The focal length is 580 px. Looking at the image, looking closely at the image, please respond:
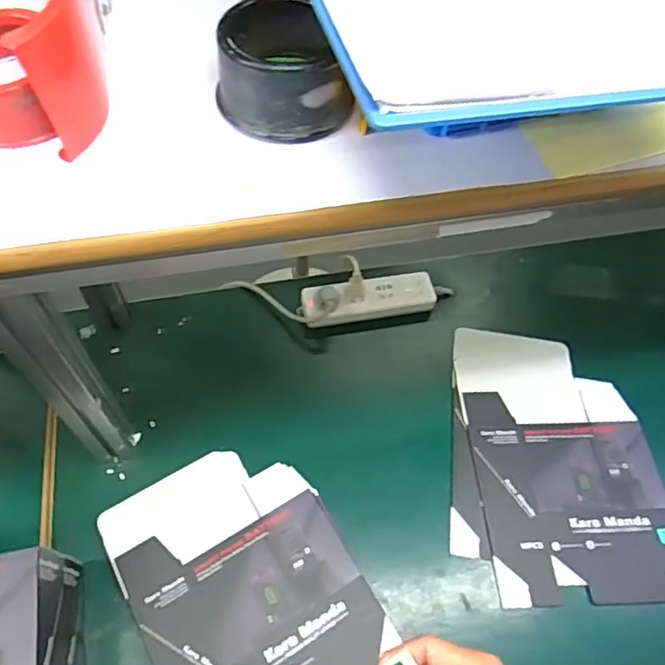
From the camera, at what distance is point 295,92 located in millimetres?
283

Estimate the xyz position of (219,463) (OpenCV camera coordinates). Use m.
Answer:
(-0.137, 0.156, 0.696)

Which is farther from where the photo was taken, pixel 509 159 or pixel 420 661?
pixel 420 661

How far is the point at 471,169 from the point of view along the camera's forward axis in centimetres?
30.5

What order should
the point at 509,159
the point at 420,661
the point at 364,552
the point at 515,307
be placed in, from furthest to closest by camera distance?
the point at 515,307 → the point at 364,552 → the point at 420,661 → the point at 509,159

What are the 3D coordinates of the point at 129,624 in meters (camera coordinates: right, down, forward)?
(-0.217, 0.307, 0.621)

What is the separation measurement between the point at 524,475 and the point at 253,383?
1.177ft

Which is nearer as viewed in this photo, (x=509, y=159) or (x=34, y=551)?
(x=509, y=159)

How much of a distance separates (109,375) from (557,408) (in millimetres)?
588

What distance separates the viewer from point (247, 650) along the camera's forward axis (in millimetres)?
600

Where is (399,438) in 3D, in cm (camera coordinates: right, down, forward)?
(8.4, 13.3, 75.4)

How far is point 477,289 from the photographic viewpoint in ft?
2.863

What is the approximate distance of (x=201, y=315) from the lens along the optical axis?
31.88 inches

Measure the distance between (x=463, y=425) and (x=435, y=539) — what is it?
0.470 feet

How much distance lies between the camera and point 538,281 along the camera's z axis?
2.913 ft

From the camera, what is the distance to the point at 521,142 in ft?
1.037

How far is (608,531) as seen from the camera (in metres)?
0.696

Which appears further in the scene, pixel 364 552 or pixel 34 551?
pixel 364 552

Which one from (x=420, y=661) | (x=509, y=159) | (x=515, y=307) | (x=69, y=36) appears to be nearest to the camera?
(x=69, y=36)

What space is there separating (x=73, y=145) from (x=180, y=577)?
0.501m

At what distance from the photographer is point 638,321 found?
0.924 meters

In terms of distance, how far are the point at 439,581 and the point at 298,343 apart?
1.107 feet

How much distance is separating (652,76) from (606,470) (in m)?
0.541
